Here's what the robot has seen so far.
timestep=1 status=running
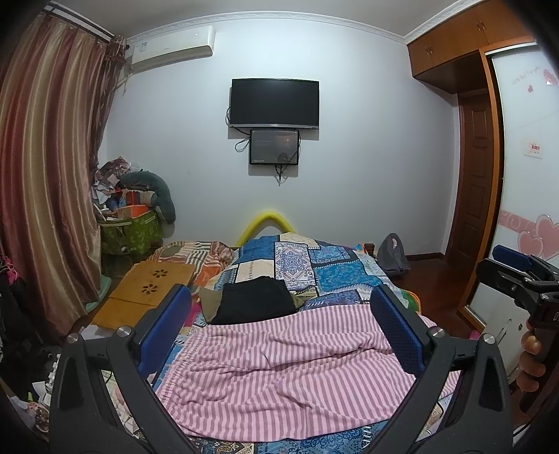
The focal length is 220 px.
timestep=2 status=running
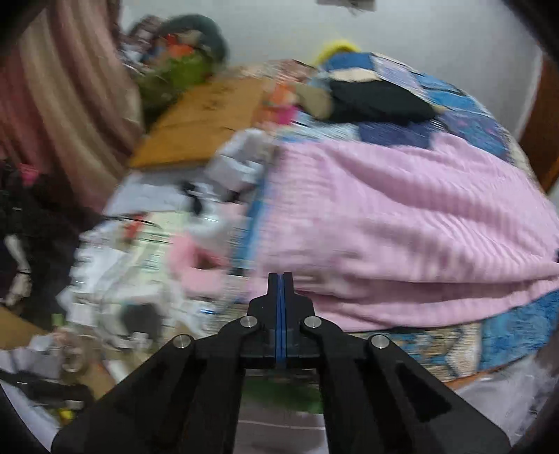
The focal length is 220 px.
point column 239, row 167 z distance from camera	39.3 centimetres
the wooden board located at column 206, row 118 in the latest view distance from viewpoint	53.7 centimetres
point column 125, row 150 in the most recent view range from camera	111.7 centimetres
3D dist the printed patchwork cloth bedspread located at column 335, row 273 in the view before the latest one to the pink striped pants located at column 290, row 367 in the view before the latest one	55.0 centimetres
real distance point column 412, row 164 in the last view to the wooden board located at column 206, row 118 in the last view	54.4 centimetres
